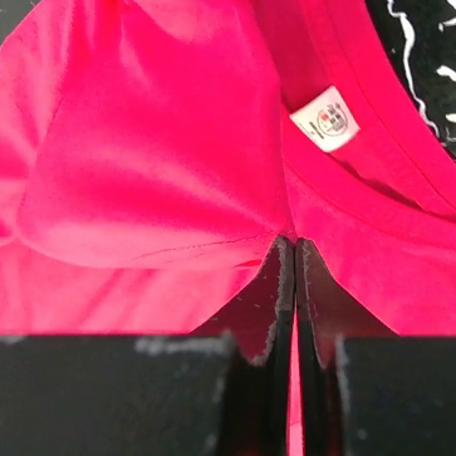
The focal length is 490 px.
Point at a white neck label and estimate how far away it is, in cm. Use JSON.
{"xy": [327, 119], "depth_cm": 24.4}
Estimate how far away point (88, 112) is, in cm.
20.2
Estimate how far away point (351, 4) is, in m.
0.224
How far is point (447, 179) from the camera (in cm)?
24.5
